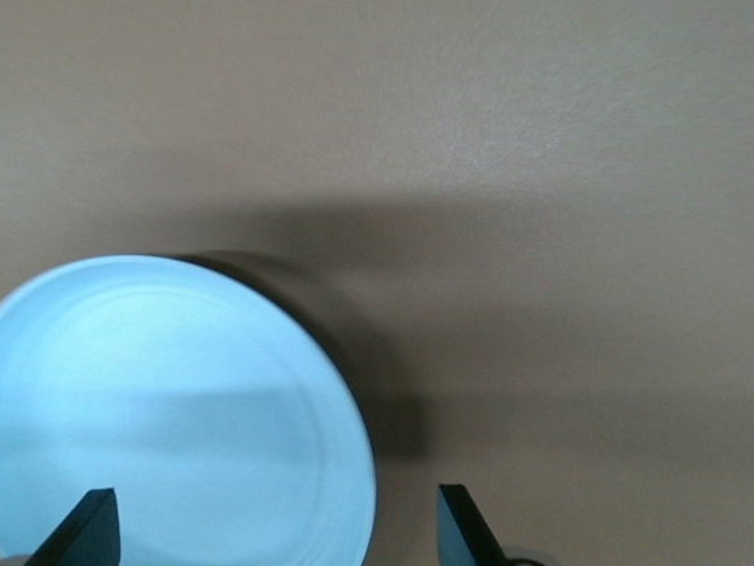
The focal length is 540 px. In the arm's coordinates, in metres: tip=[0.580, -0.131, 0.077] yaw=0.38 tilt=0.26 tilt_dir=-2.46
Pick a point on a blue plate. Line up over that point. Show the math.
Blue plate: at (158, 425)
Spot straight below the gripper: (329, 404)
Error right in the picture ≈ -0.087 m
Error up in the picture ≈ -0.020 m
Picture right, in the arm's axes = (cos(yaw), sin(yaw)) = (cos(0.38), sin(0.38)) = (0.929, 0.371)
Picture up, in the arm's axes = (-sin(yaw), cos(yaw)) = (-0.371, 0.929)
Move = error right × picture right + error up × picture up = -0.087 × (0.929, 0.371) + (-0.020) × (-0.371, 0.929) = (-0.073, -0.051) m
Goal = tip + move = (0.580, -0.131) + (-0.073, -0.051) = (0.507, -0.182) m
Length of the move = √((-0.073)² + (-0.051)²) = 0.089 m
Lined up to begin with (within 0.02 m)? 0.089 ≥ 0.02, so no
